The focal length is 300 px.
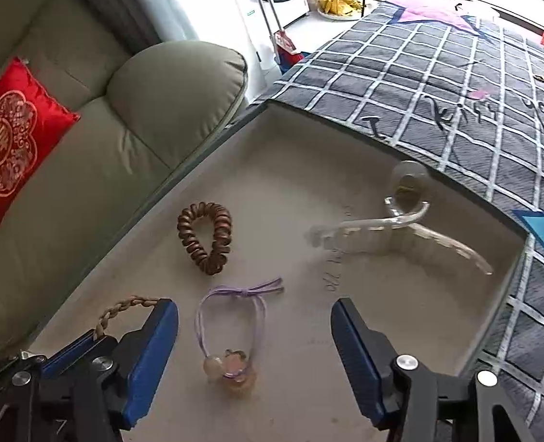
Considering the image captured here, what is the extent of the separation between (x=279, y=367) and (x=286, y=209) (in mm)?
102

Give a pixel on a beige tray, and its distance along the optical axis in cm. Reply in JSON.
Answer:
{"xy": [285, 431], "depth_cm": 12.9}

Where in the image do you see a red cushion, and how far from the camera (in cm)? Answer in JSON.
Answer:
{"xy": [8, 142], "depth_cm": 53.7}

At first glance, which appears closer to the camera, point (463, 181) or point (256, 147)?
point (463, 181)

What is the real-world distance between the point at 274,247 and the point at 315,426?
11.1 cm

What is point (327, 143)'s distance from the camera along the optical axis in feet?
0.660

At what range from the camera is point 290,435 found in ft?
0.417

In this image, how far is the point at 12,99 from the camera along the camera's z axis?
539mm

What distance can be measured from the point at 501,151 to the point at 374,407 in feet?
0.755

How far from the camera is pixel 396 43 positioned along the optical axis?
29.8 centimetres

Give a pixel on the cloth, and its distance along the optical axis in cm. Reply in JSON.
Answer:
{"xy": [430, 93], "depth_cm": 23.7}

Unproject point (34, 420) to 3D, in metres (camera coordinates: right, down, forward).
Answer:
(-0.060, 0.051, 0.044)

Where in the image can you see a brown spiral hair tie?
[206, 243]

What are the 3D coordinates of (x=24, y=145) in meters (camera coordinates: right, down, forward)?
(-0.643, -0.205, 0.559)

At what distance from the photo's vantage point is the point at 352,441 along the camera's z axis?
11.8 cm

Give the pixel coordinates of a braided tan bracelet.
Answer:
[110,313]

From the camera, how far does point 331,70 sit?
28.6 cm

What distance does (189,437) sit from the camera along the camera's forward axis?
0.442 feet

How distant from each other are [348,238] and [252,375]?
9.3 cm

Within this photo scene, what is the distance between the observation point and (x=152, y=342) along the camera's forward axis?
86 mm

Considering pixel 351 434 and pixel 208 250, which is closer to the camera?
pixel 351 434

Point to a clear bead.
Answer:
(234, 365)
